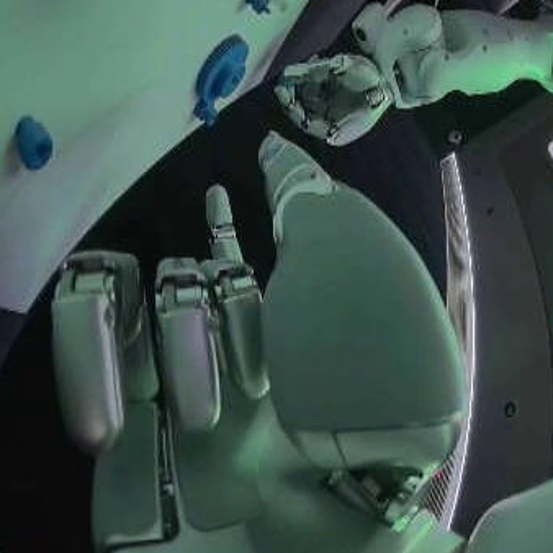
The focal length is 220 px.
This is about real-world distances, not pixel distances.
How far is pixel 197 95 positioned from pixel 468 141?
290.1cm

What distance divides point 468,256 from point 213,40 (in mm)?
1995

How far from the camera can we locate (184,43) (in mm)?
106

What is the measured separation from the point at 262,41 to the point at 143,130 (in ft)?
0.55

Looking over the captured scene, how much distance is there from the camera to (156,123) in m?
0.15

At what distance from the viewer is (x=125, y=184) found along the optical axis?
0.17m

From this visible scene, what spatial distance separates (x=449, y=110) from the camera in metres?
1.66

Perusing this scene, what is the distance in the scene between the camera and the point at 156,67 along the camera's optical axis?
0.10 metres

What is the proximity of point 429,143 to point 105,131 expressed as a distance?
9.087ft

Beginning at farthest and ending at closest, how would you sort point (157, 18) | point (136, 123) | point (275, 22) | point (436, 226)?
1. point (436, 226)
2. point (275, 22)
3. point (136, 123)
4. point (157, 18)

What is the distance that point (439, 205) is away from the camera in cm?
164.5

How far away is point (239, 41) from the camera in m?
0.15

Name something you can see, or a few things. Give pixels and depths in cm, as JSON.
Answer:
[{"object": "gear", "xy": [218, 76], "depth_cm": 16.2}]

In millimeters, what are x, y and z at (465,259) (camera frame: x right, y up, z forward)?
(1491, 55, 1361)

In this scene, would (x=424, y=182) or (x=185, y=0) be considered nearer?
(x=185, y=0)

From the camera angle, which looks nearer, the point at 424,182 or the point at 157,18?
the point at 157,18

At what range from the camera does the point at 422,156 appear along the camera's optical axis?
66.68 inches

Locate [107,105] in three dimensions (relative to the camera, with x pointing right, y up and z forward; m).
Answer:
(-0.101, 0.076, 0.090)
